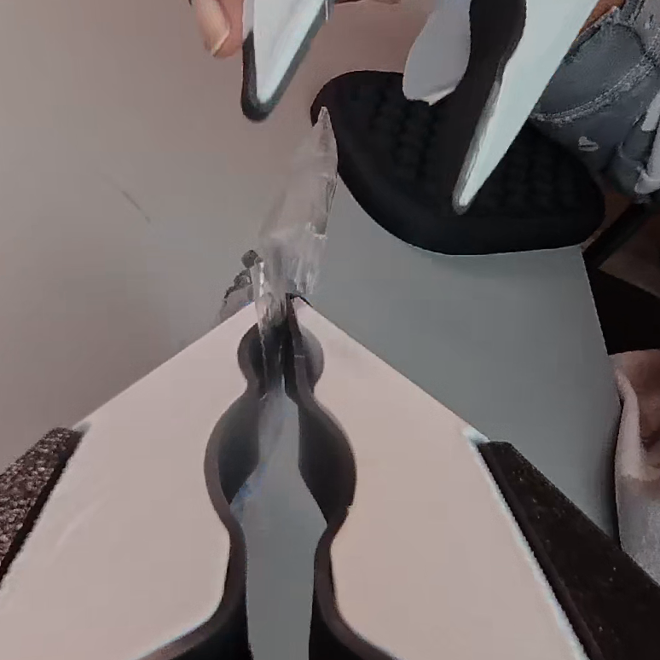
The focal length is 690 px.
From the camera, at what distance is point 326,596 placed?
0.237 ft

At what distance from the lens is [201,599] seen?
0.070 metres

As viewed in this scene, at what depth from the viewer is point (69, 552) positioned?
74 mm

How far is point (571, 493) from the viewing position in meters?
0.294

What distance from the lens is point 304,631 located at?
205 mm

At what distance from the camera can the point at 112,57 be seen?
0.336 meters
